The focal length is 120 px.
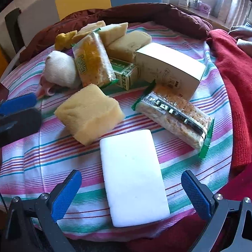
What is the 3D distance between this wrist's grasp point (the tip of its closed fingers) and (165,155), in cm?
4.1

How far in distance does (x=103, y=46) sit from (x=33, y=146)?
187mm

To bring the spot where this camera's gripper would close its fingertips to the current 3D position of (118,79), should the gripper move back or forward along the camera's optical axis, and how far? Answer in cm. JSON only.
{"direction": "forward", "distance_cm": 3.8}

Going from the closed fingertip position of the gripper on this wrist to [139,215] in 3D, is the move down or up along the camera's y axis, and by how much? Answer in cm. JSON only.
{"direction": "down", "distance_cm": 3.8}

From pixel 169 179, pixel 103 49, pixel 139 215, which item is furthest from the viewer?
pixel 103 49

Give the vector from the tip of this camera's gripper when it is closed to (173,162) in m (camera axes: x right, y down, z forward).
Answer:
(0.049, -0.004, 0.002)

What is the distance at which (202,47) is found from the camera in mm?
232

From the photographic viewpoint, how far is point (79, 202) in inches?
4.55

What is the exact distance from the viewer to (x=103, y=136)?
0.147 meters

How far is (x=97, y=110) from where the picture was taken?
0.125m

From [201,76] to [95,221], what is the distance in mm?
223

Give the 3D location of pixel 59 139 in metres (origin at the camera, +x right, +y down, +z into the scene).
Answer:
(-0.095, 0.018, 0.150)

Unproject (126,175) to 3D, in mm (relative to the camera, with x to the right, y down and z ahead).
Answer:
(1, 48, 109)

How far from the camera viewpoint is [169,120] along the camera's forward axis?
131 millimetres

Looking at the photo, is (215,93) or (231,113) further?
(215,93)

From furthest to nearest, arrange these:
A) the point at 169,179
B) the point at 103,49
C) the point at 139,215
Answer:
the point at 103,49 > the point at 169,179 > the point at 139,215

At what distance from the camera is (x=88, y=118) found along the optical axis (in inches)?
4.79

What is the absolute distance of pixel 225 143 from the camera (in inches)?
4.83

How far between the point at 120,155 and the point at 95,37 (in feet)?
0.566

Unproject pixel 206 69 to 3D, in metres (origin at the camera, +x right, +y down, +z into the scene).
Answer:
(0.163, -0.121, 0.185)

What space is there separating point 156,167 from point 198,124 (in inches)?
2.94

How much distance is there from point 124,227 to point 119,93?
181mm

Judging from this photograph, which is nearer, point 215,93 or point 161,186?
point 161,186

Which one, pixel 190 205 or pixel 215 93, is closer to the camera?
pixel 190 205

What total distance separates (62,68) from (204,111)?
22.6 centimetres

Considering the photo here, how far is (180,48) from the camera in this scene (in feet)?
0.755

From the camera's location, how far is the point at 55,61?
0.141 m
